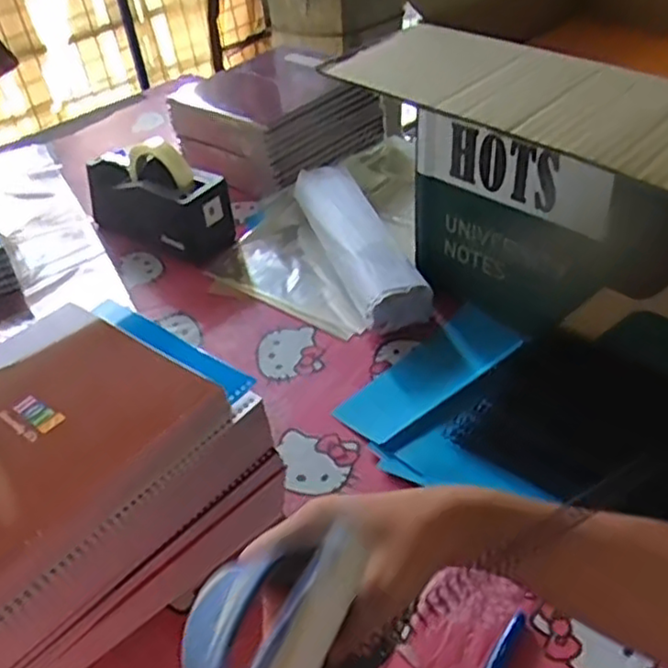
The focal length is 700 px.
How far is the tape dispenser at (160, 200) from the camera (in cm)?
90.8
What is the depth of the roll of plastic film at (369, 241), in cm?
84.5
